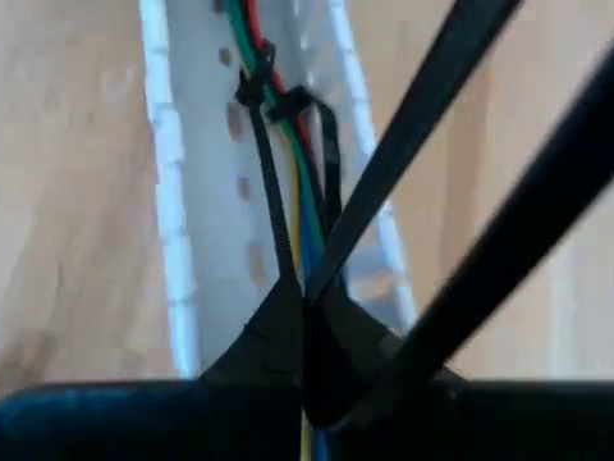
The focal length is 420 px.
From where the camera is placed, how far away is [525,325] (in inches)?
5.99

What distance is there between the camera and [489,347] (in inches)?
5.76

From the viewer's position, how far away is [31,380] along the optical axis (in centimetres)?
10.7

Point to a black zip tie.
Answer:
(255,92)

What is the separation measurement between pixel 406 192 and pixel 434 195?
0.011 m

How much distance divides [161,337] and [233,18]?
0.385 feet

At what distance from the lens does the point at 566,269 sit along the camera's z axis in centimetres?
16.3

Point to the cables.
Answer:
(302, 192)

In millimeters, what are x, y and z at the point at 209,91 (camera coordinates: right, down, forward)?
(-36, -50, 147)

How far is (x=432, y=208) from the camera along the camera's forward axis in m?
0.154

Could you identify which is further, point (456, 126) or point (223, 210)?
point (456, 126)

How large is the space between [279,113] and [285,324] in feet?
0.307

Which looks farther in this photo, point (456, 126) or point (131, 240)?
point (456, 126)

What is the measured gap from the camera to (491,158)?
16.7 centimetres

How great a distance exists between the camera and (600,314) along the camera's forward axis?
0.162 m

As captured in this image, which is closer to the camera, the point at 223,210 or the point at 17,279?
the point at 17,279

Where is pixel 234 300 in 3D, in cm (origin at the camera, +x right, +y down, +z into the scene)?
(-2.3, 2.2, 13.0)

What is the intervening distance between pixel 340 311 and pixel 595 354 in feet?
0.405

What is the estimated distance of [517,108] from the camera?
6.94 inches
